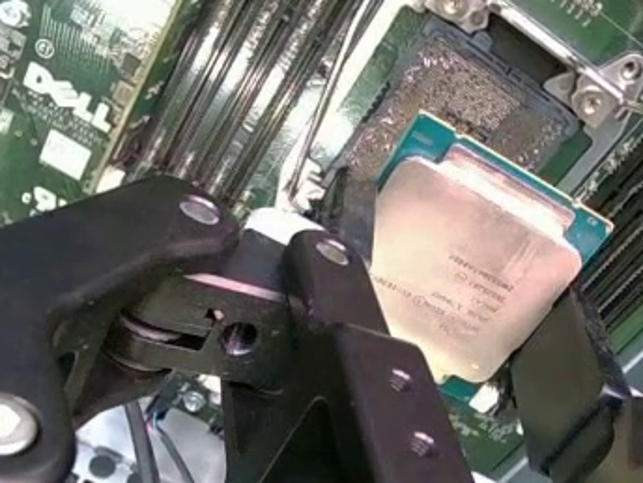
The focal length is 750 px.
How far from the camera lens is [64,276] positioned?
0.274 ft

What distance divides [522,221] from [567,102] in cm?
8.1

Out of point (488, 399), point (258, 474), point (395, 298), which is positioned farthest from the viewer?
point (488, 399)

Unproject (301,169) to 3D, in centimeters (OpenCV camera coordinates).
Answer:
(-0.5, -2.1, 22.6)

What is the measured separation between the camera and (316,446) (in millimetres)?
83

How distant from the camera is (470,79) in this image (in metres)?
0.21

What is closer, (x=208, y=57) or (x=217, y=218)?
(x=217, y=218)

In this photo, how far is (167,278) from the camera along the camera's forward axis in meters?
0.10

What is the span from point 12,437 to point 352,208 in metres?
0.08

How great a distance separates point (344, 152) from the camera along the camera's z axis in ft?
0.73

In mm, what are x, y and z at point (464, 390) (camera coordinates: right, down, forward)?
(32, 33, 160)

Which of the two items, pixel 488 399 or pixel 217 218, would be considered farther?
pixel 488 399

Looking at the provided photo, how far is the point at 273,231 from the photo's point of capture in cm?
12.1

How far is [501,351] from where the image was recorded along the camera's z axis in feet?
0.50

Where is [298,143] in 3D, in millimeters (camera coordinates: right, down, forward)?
(-6, -28, 224)

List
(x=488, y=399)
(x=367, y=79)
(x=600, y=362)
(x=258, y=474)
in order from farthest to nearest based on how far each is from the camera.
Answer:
(x=488, y=399) → (x=367, y=79) → (x=600, y=362) → (x=258, y=474)

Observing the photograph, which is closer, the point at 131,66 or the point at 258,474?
the point at 258,474

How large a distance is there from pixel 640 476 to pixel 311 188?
148mm

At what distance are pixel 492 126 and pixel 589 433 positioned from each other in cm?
11.3

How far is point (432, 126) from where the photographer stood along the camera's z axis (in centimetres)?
13.7

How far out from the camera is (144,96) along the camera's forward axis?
21.2cm

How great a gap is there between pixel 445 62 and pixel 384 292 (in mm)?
84

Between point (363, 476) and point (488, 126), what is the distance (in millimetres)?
157
